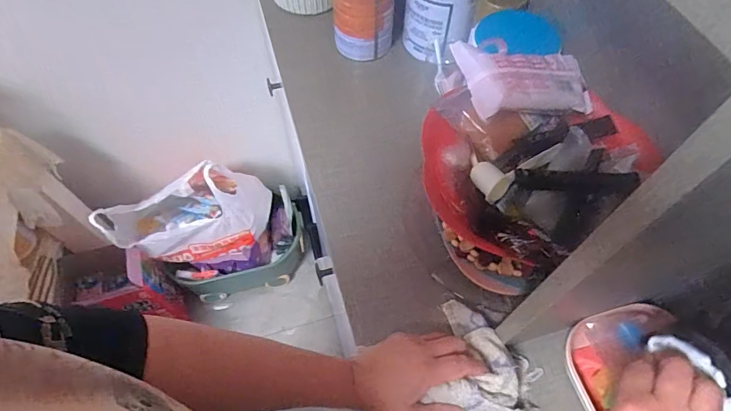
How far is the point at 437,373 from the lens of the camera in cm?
41.8

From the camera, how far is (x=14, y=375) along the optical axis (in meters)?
0.233

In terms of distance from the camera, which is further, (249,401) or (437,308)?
(437,308)

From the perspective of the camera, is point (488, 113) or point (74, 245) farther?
point (74, 245)

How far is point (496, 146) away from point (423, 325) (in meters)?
0.224

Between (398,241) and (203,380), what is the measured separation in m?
0.279

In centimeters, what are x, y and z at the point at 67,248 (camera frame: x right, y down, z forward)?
(-77.0, 11.2, 111.1)

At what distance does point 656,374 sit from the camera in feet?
1.108

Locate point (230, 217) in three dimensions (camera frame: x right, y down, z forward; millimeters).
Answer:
(-344, 31, 1097)

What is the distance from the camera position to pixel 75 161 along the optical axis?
116.9 centimetres

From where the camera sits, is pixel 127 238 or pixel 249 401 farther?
pixel 127 238

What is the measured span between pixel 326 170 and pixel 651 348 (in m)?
0.433

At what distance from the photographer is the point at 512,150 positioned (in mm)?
462

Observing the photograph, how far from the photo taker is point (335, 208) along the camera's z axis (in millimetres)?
595

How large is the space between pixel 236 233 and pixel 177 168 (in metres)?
0.349

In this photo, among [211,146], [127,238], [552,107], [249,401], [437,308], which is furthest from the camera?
[211,146]

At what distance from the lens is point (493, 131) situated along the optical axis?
0.469 meters

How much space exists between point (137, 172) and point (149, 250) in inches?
11.35

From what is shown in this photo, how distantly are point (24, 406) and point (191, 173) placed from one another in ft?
3.072

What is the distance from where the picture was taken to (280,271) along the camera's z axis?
1.380m

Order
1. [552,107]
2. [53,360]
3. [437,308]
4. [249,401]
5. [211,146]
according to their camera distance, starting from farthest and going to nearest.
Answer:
[211,146]
[437,308]
[552,107]
[249,401]
[53,360]

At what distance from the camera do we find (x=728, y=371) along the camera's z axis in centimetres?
33.6

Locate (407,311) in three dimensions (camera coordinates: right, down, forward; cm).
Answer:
(5.1, 12.8, 51.8)
